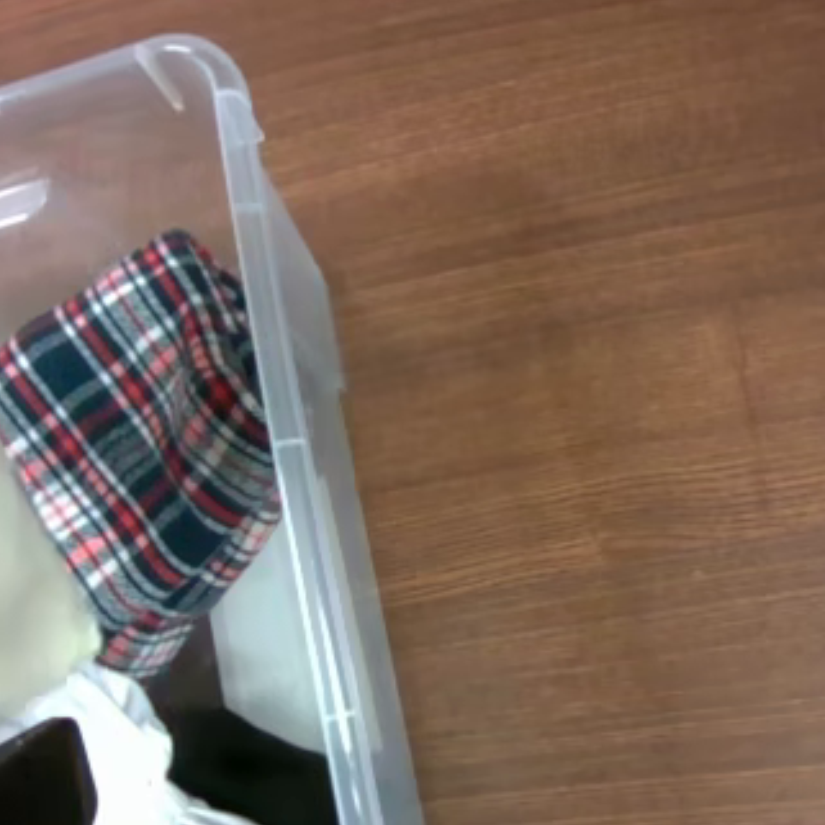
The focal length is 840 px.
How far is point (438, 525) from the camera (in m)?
0.37
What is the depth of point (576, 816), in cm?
33.8
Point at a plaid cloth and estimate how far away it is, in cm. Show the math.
Pixel: (134, 435)
Edge pixels: (82, 292), (225, 586)
Apparent size = √((225 − 82)² + (586 − 292)²) = 327 px
Actual size ≈ 13.4 cm
Distance = focal length × actual size / apparent size = 840 × 13.4 / 327 = 34.4 cm
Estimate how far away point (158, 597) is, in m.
0.32
